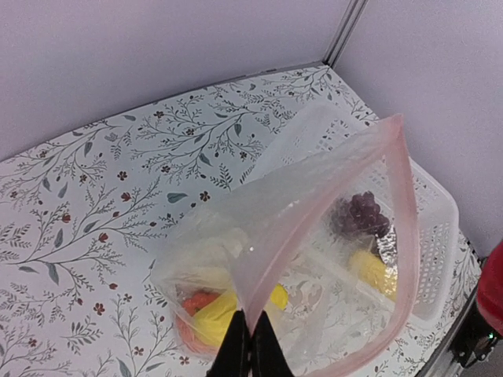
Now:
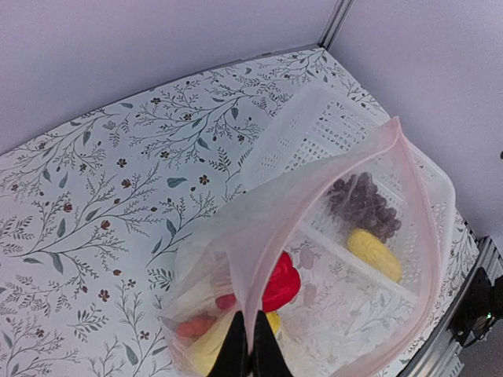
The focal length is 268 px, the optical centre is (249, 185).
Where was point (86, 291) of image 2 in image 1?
[81, 304]
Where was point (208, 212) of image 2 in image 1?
[208, 228]
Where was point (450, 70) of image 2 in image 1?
[455, 88]
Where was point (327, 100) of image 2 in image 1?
[331, 118]
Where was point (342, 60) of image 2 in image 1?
[346, 77]
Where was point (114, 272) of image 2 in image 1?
[110, 285]
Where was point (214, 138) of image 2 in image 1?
[217, 154]
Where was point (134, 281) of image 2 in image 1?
[130, 296]
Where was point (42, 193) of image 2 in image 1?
[40, 202]
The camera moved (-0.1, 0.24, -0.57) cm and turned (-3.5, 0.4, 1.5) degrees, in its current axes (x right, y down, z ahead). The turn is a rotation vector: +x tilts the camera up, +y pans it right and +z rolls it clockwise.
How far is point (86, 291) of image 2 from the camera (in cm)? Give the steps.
In image 1: (81, 304)
Lens distortion: too large to triangulate
Depth by eye: about 31.2 cm
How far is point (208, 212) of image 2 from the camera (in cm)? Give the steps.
In image 1: (208, 228)
Lens distortion: small
Corrected for the turn = (208, 228) rotated by (3.5, -0.4, -1.5) degrees = (207, 212)
Shift in x = 207 - 208 = -1 px, too small to triangulate
Depth by eye: about 40.4 cm
